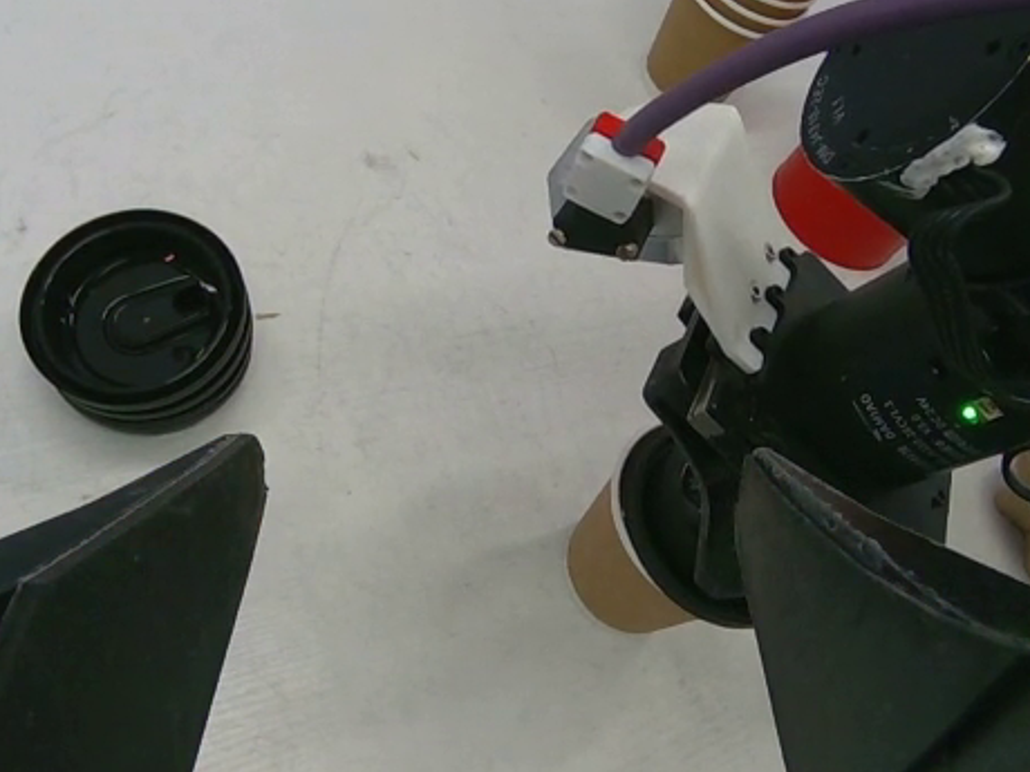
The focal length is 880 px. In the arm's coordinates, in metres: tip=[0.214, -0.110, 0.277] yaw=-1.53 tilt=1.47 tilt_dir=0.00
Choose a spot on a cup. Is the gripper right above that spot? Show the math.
Cup: pixel (619, 565)
Going straight down, the gripper lands at: (297, 731)
Error right in the image ≈ 0.117 m
Error up in the image ≈ 0.064 m
Image right, in the arm's axes = (cos(yaw), sin(yaw)) = (cos(-1.53), sin(-1.53)) = (0.041, -0.999)
Image up, in the arm's axes = (-sin(yaw), cos(yaw)) = (0.999, 0.041)
Move = error right · image right + error up · image up = 0.117 · (0.041, -0.999) + 0.064 · (0.999, 0.041) = (0.069, -0.114) m
Goal = tip + move = (0.214, -0.110) + (0.069, -0.114) = (0.283, -0.224) m
Length of the move = √(0.069² + (-0.114)²) = 0.133 m
Lined up (within 0.02 m)? 0.133 ≥ 0.02, so no
